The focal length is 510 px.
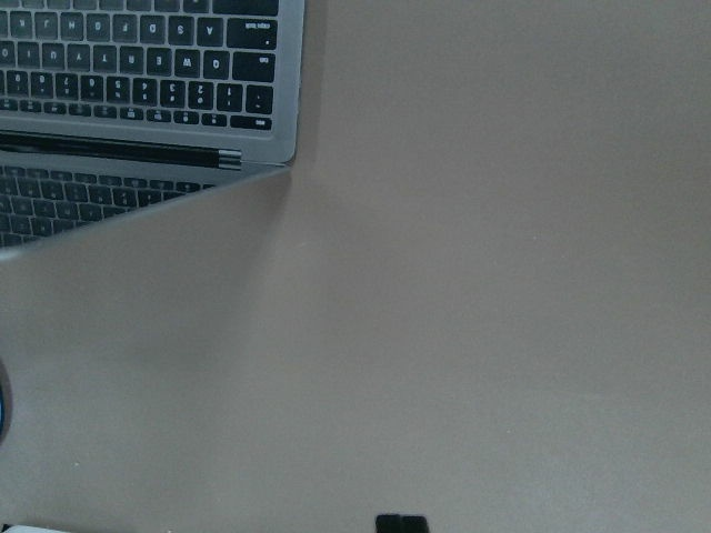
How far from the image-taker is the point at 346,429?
34.1cm

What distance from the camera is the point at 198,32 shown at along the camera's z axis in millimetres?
307

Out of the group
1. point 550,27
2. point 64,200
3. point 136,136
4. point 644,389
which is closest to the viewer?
point 550,27

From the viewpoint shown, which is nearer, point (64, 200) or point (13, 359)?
point (64, 200)

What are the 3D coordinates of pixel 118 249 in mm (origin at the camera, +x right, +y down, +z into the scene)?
(-165, -11, 354)

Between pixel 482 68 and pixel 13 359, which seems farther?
pixel 13 359

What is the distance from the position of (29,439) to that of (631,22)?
1.628 feet

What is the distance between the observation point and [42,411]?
0.392 m

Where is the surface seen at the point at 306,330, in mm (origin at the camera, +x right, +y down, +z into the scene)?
(-33, 43, 335)

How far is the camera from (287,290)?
1.094 ft

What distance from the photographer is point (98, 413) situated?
38.2 centimetres

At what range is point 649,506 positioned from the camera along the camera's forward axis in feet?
1.013

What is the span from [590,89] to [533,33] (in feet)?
0.141

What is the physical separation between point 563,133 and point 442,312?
4.83 inches

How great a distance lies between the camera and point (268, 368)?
346mm

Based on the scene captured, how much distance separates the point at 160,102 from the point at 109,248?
108mm

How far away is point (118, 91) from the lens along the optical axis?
1.066ft

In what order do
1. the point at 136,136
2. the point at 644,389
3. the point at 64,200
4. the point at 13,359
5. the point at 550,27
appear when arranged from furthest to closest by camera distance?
the point at 13,359 > the point at 64,200 > the point at 136,136 > the point at 644,389 > the point at 550,27

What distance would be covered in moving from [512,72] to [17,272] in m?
0.365

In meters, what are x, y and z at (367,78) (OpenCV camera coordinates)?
(0.006, -0.109, 0.299)

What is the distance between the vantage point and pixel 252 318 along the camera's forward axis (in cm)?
34.2

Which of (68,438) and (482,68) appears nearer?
(482,68)

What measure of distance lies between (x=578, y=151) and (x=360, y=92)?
0.127 m
